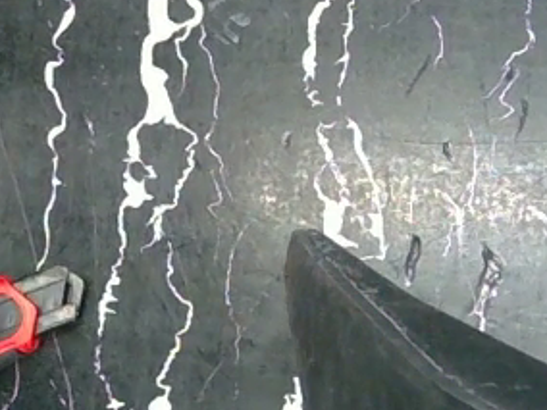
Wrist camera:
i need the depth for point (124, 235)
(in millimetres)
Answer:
275 millimetres
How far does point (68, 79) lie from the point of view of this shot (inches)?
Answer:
11.2 inches
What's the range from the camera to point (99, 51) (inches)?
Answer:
11.1 inches
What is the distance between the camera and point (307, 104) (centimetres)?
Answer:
27.1 centimetres
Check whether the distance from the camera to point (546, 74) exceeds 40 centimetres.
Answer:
no
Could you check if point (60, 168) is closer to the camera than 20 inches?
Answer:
yes
